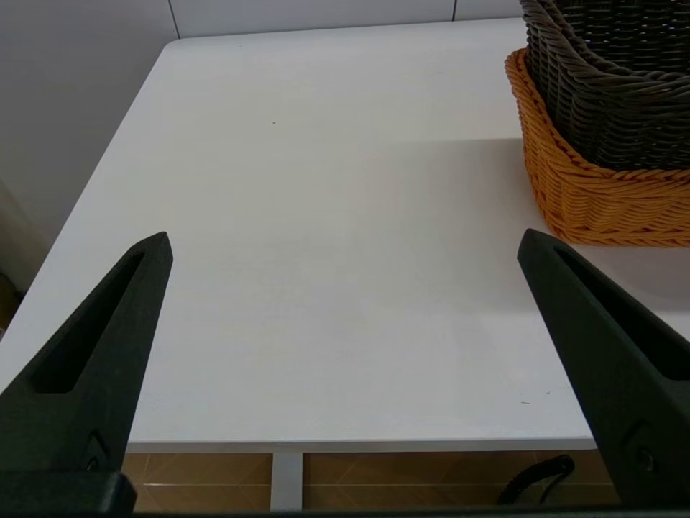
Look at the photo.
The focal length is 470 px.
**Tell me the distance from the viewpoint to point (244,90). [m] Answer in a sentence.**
I'd estimate 0.562 metres.

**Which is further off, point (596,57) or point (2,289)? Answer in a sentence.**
Point (2,289) is further.

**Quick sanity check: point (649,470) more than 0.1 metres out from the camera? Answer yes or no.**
No.

